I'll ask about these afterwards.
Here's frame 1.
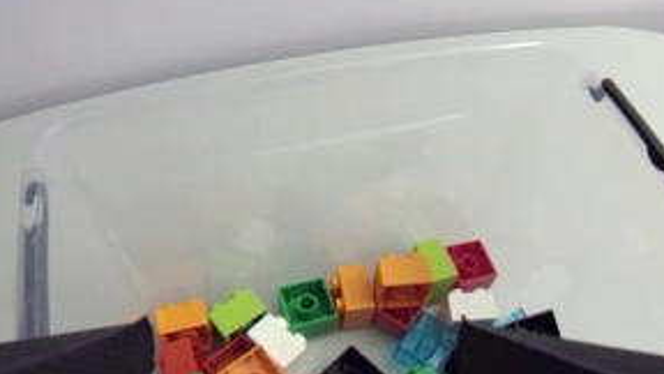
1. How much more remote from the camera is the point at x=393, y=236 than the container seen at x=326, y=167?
6.4 centimetres.
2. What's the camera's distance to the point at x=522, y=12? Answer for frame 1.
58.8 centimetres.
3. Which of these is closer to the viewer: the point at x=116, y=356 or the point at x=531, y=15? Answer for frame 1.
The point at x=116, y=356.
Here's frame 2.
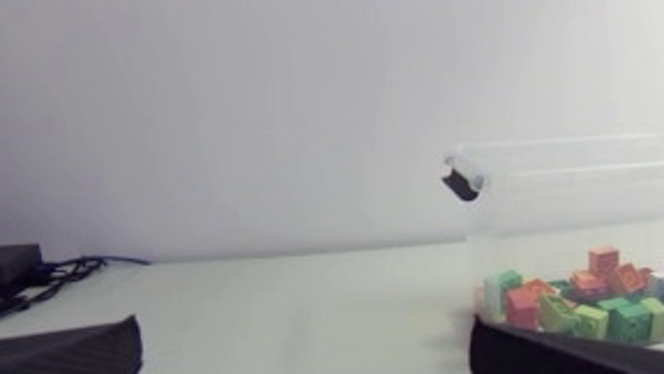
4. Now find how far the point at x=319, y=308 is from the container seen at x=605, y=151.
37.7 centimetres.
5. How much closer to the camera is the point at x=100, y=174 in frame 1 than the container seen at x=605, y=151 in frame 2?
30.7 centimetres.
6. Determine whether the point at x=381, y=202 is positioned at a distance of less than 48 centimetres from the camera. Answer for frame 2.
Nope.
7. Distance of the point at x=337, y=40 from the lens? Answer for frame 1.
53.7 centimetres.
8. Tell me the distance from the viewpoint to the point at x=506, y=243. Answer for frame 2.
39.6 centimetres.
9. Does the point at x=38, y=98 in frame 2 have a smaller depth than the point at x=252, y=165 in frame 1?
Nope.
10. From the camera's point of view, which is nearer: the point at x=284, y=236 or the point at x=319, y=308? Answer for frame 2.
The point at x=319, y=308.
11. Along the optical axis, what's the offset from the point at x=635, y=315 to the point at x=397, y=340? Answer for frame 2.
10.0 centimetres.
